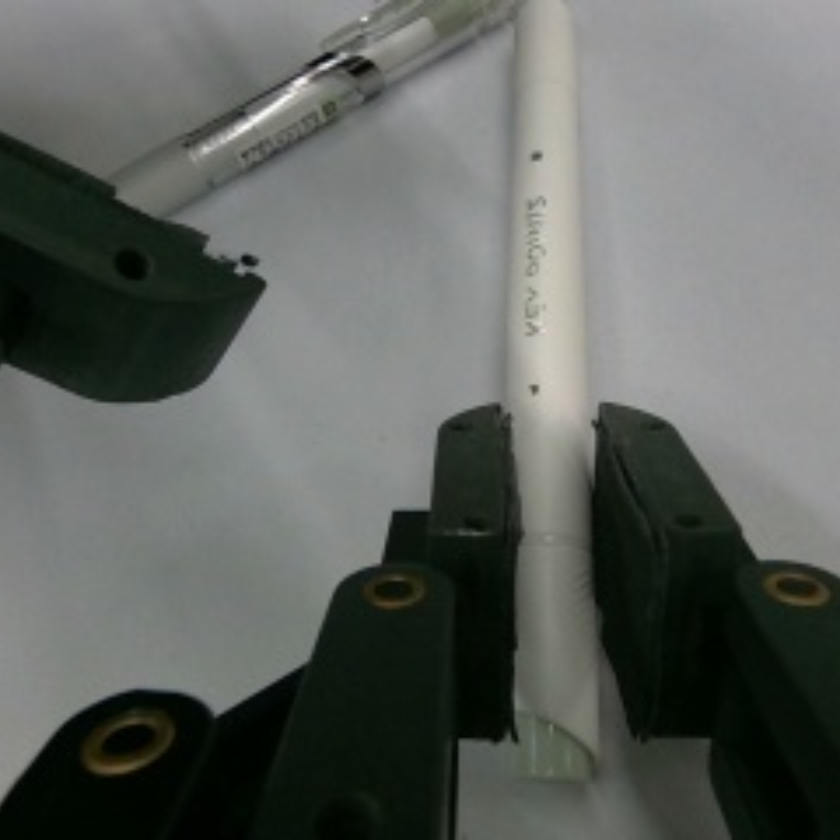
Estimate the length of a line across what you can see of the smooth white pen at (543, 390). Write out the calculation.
True size ≈ 1.0 cm
Opposite edges: (508, 391), (585, 389)
Size in the image = √((585 - 508)² + (391 - 389)²) = 77 px
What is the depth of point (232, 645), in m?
0.11
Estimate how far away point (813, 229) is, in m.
0.13
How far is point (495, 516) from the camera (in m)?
0.07
